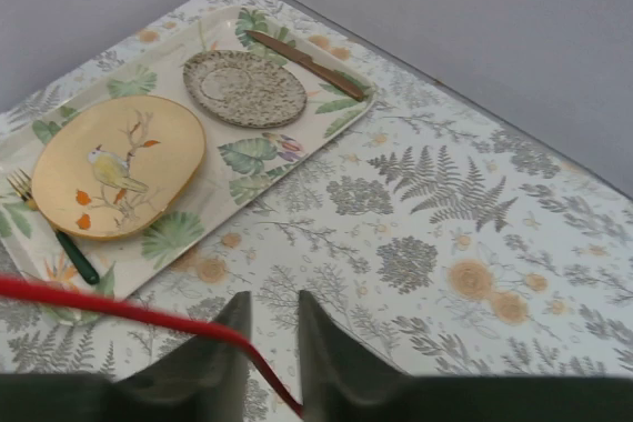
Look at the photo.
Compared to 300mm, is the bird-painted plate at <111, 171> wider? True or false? False
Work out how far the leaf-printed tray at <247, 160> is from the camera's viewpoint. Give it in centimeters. 50.3cm
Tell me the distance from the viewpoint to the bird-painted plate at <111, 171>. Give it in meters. 0.506m
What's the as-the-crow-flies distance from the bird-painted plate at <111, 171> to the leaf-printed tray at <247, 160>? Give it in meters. 0.159m
